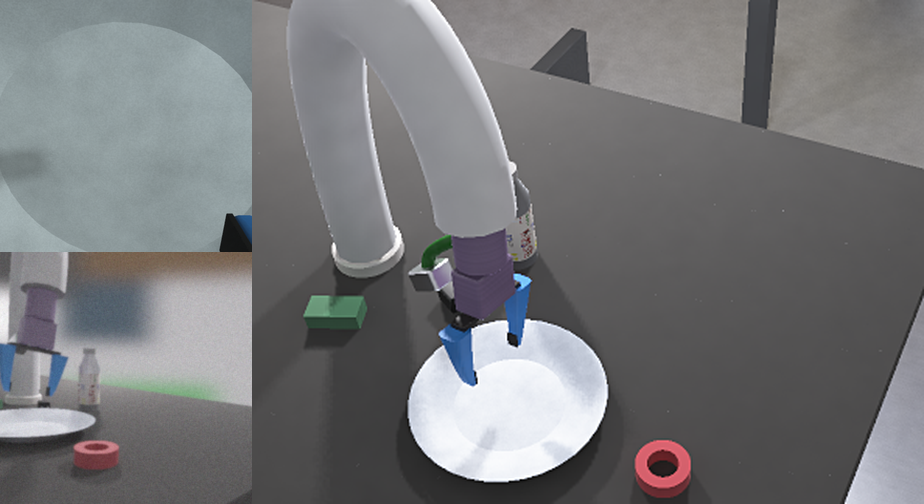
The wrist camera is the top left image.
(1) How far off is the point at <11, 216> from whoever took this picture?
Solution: The camera sees the point at <11, 216> at a depth of 17.3 centimeters.
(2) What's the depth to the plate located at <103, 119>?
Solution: The plate located at <103, 119> has a depth from the camera of 14.6 centimeters.
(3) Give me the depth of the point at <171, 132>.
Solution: Looking through the camera, the point at <171, 132> is about 14.5 centimeters away.
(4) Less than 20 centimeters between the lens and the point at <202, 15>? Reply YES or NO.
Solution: YES
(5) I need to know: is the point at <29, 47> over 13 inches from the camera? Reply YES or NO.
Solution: NO
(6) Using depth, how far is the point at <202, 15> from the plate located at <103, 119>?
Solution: Between the point at <202, 15> and the plate located at <103, 119>, the distance is 5.7 centimeters.
